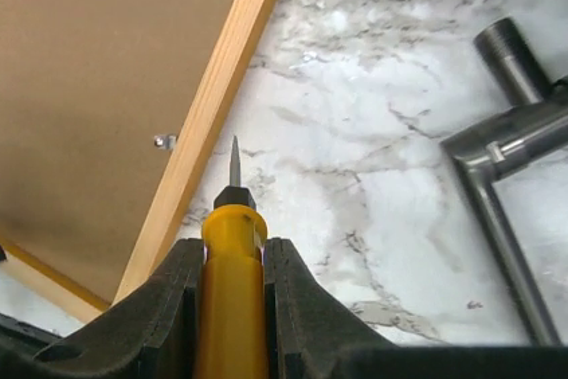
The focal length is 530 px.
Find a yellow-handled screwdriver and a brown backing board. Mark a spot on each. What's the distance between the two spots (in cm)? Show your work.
Yellow-handled screwdriver: pixel (231, 363), depth ~ 9.7 cm
Brown backing board: pixel (28, 10), depth ~ 30.9 cm
Offset in the image plane ~ 18.8 cm
Depth offset = 30.9 - 9.7 = 21.2 cm
Distance = sqrt(offset in the image plane**2 + depth offset**2) = sqrt(18.8**2 + 21.2**2) = 28.3 cm
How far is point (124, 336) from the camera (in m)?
0.08
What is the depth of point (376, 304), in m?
0.29
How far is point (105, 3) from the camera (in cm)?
29.4
